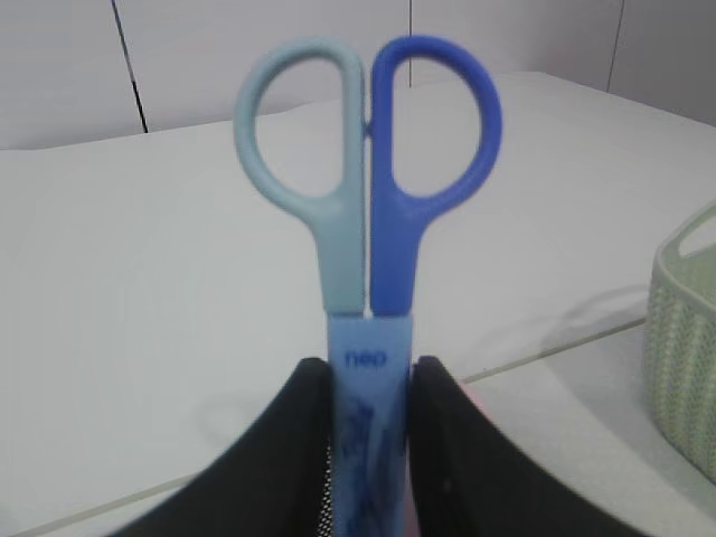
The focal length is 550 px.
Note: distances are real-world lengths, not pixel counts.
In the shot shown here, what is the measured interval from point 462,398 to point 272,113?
731mm

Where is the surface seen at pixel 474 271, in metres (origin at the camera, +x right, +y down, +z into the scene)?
(0.085, 0.015, 0.402)

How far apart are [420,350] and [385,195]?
0.235 meters

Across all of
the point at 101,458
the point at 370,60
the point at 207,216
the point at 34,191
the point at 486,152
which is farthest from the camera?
the point at 370,60

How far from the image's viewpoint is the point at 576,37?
2.933 feet

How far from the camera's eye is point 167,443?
0.279 meters

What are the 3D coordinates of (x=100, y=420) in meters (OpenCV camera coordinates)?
(-0.137, 0.090, 0.295)

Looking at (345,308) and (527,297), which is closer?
(345,308)

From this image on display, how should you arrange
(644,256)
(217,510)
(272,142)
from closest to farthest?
(217,510)
(644,256)
(272,142)

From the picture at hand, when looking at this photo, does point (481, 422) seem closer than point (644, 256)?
Yes

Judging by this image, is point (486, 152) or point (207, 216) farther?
point (207, 216)

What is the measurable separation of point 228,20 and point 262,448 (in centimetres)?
71.8

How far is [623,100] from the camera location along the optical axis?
736 millimetres

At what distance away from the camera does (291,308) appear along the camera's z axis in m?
0.371

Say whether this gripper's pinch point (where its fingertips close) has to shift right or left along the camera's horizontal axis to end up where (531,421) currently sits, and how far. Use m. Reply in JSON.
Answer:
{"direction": "right", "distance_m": 0.086}

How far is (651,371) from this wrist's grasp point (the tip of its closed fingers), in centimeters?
19.4

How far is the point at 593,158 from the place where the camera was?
57.3 cm

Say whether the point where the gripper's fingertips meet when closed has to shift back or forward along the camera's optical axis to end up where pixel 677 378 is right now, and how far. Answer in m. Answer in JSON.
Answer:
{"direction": "forward", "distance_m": 0.119}

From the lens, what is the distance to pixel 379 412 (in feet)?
0.378

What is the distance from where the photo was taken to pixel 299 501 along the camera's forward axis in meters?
0.076

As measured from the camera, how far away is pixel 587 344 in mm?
330

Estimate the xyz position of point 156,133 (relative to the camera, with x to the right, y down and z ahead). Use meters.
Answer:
(-0.259, -0.149, 0.708)

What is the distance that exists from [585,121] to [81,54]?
61.4 cm

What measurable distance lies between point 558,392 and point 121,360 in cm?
25.4

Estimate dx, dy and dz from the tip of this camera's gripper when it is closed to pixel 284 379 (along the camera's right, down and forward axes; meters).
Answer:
(-0.045, 0.038, 0.193)

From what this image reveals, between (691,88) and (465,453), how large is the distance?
1.163 m

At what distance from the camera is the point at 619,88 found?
970mm
